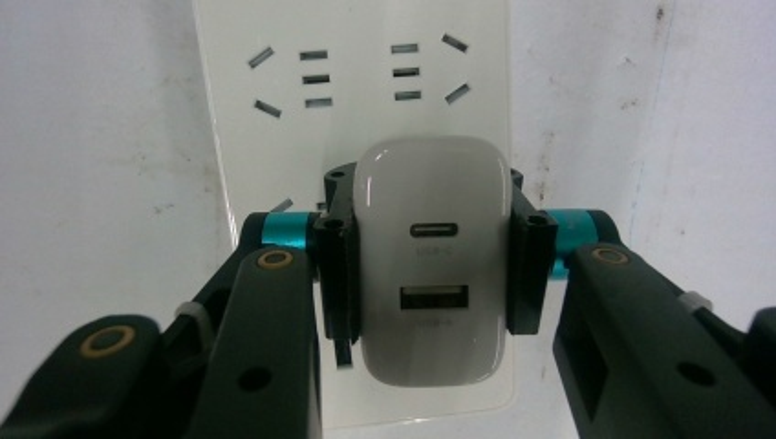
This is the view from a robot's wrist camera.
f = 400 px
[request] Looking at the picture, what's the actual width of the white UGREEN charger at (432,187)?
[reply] 31 millimetres
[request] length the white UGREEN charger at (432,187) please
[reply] 57 millimetres
